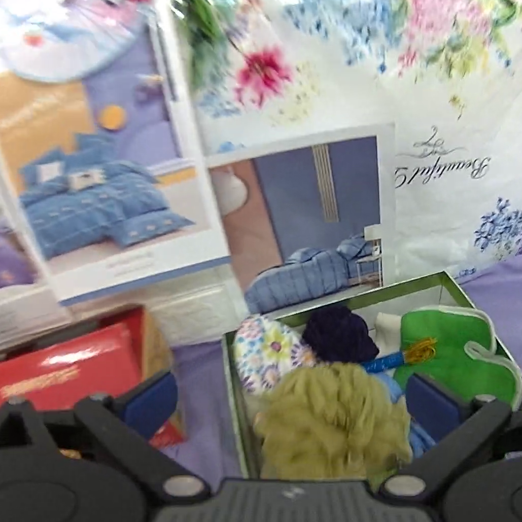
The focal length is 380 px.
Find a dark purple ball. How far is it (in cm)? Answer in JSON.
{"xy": [339, 338], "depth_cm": 39.7}
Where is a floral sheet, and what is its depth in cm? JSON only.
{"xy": [437, 98], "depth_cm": 33.9}
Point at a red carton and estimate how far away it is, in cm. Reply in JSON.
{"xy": [56, 387], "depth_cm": 30.4}
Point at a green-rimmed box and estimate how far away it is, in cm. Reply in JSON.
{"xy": [454, 285], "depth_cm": 41.7}
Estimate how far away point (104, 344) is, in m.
0.31
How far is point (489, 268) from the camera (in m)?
0.50
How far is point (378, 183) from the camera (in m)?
0.36
